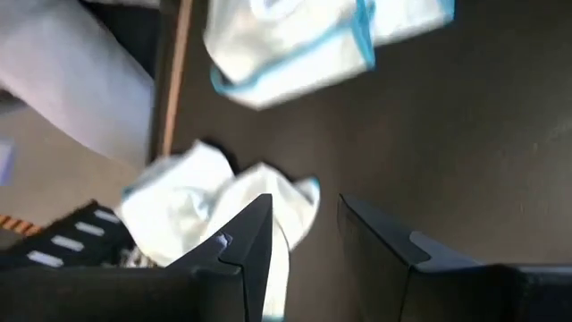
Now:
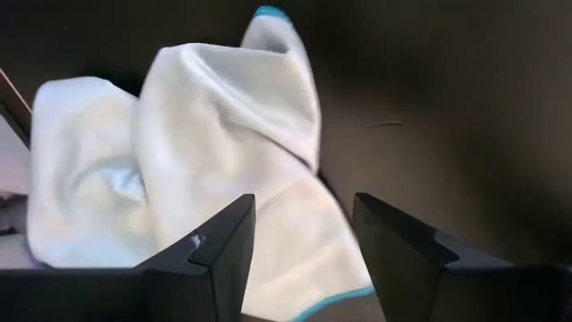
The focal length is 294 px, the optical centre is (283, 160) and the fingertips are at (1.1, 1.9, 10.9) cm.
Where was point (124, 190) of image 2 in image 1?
[199, 210]
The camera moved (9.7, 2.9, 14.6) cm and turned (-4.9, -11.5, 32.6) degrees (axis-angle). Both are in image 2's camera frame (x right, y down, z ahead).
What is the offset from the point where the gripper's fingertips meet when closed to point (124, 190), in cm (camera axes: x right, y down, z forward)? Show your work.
In image 1: (199, 210)
Lens distortion: small
Without the rotation = (199, 210) rotated by (4.9, 11.5, -32.6) degrees = (289, 204)
Shift in x = 289 - 124 = 165 px
Pixels from centre = 289 - 283 = 6 px
Depth = (focal length × move right - pixels from centre × move ahead) / shift = (294 × 9.7 - 6 × 14.6) / 165 = (2851.8 - 87.6) / 165 = 2764.2 / 165 = 16.8 cm
Right of the camera = (x - centre x) × depth / focal length = (124 - 283) × 16.8 / 294 = -9.1 cm
Down from the camera = (y - centre y) × depth / focal length = (190 - 160) × 16.8 / 294 = 1.7 cm
Offset = (right, down, depth) - fingertips = (-9.1, 1.7, 16.8) - (1.1, 1.9, 10.9) = (-10.2, -0.2, 5.9) cm
Between the fingers? no
